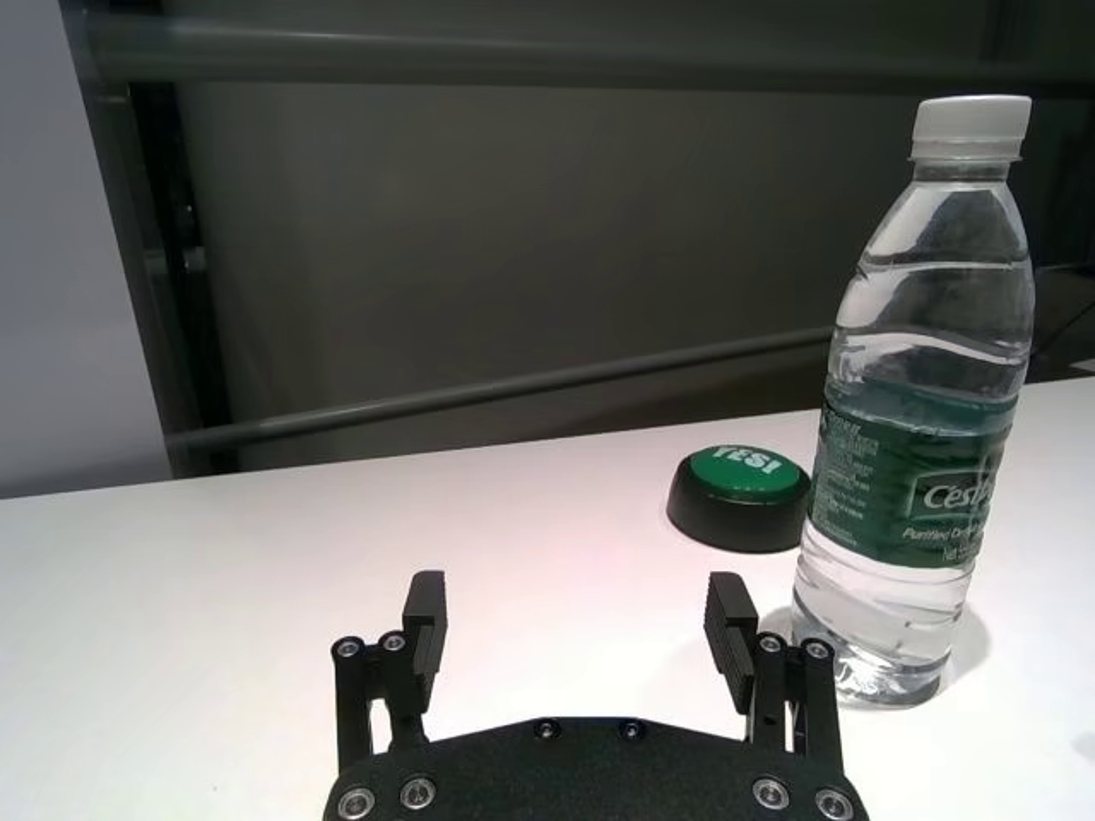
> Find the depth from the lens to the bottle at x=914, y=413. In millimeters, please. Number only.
228
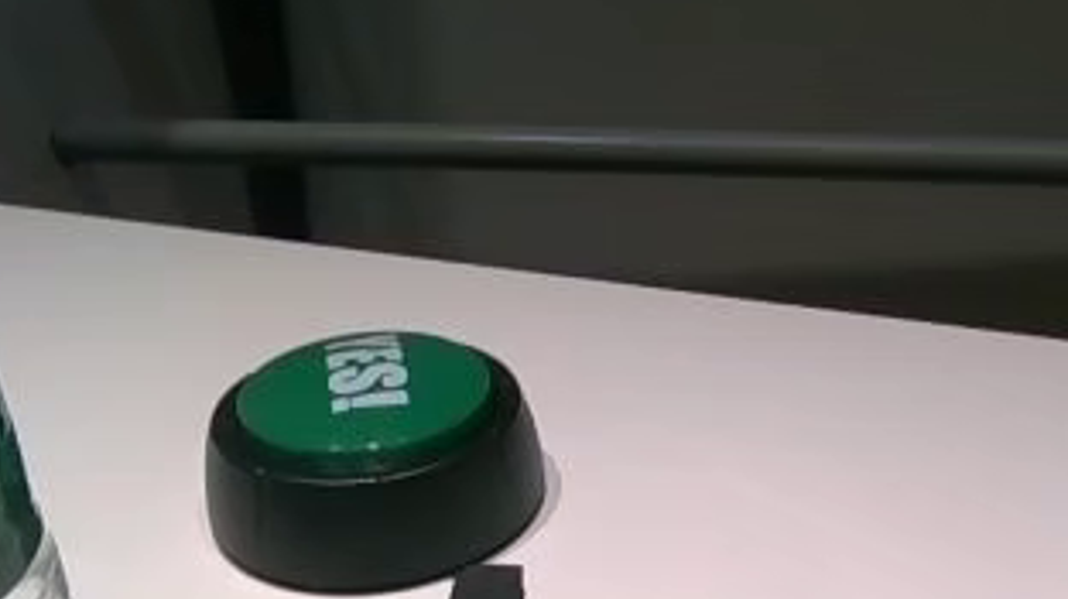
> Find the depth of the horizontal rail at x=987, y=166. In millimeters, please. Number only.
739
